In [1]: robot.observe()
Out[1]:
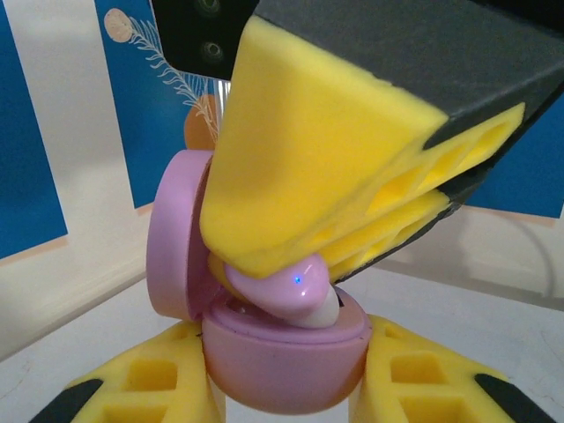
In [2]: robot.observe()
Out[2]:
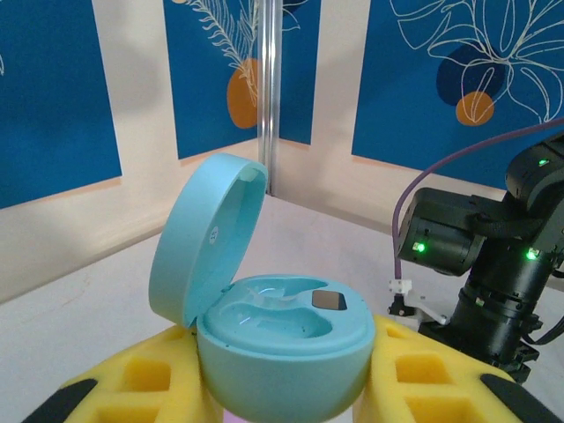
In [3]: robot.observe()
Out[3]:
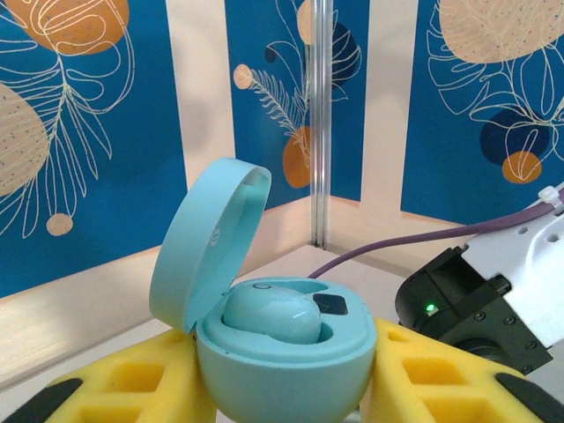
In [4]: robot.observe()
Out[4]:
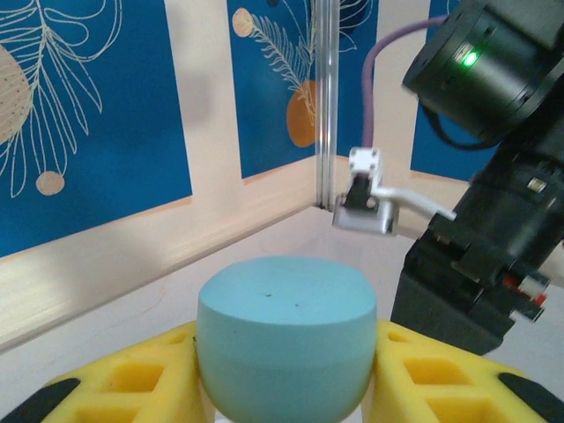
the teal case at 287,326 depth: 5.9 cm.
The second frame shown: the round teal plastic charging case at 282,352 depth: 6.1 cm.
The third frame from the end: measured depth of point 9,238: 50.8 cm.
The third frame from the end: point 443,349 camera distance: 7.1 cm.
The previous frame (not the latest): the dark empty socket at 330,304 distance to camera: 8.6 cm.
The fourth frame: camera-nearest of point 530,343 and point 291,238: Point 530,343.
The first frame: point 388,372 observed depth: 6.2 cm.
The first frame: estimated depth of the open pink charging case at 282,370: 6.3 cm.
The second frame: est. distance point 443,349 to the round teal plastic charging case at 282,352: 3.5 cm.
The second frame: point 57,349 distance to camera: 42.8 cm.
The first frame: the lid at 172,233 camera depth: 6.3 cm.
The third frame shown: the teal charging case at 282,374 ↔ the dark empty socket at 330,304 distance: 2.9 cm.
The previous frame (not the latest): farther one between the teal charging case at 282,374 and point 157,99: Point 157,99.
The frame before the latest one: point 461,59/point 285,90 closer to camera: Point 461,59.
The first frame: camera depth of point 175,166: 6.9 cm.
